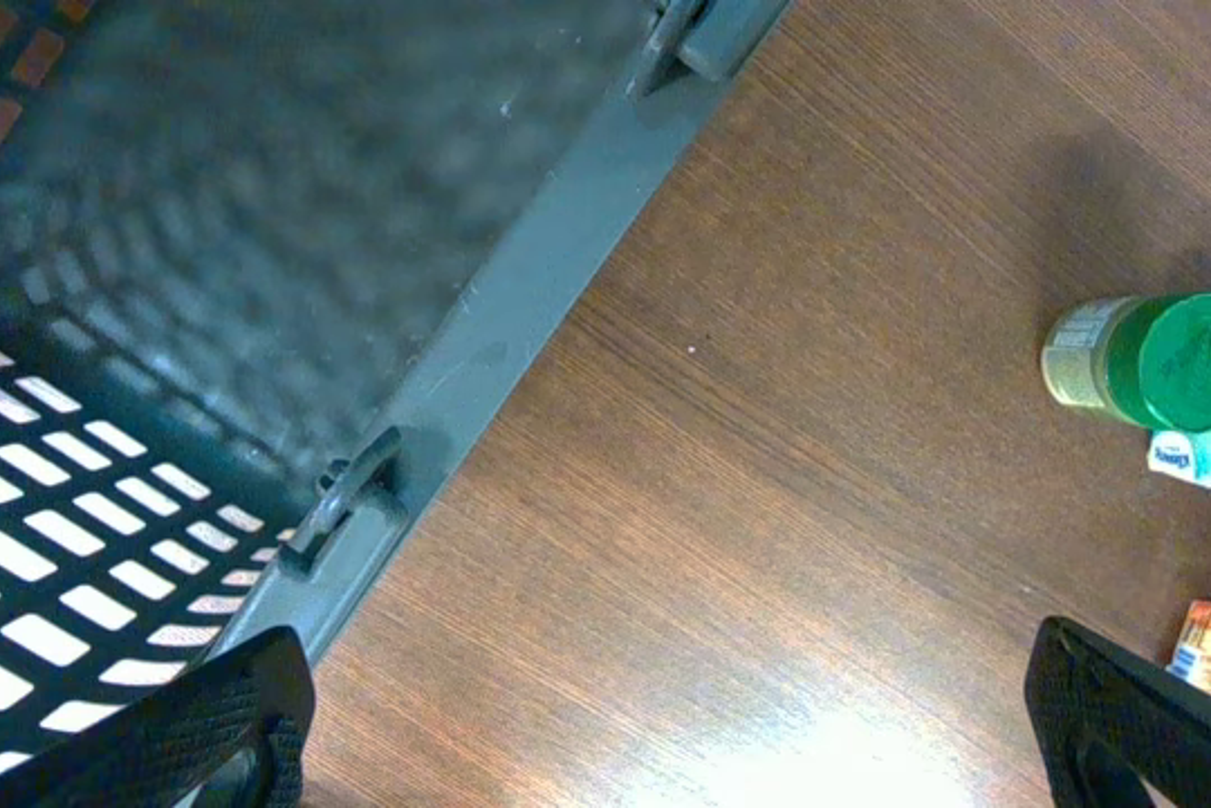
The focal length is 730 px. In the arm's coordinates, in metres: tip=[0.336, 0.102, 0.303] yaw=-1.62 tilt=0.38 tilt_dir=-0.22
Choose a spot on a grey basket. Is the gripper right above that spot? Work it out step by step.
Grey basket: pixel (292, 268)
Spot straight below the gripper: (634, 421)
Offset right in the image ≈ -0.171 m
Offset up in the image ≈ 0.079 m
Image right, in the arm's axes = (cos(yaw), sin(yaw)) = (cos(-1.62), sin(-1.62)) = (-0.049, -0.999)
Image up, in the arm's axes = (-sin(yaw), cos(yaw)) = (0.999, -0.049)
Move = offset right * image right + offset up * image up = -0.171 * (-0.049, -0.999) + 0.079 * (0.999, -0.049) = (0.087, 0.167) m
Goal = tip + move = (0.336, 0.102) + (0.087, 0.167) = (0.423, 0.269) m
Length of the move = sqrt(0.087^2 + 0.167^2) = 0.188 m
Lined up (within 0.02 m)? 0.188 >= 0.02, so no
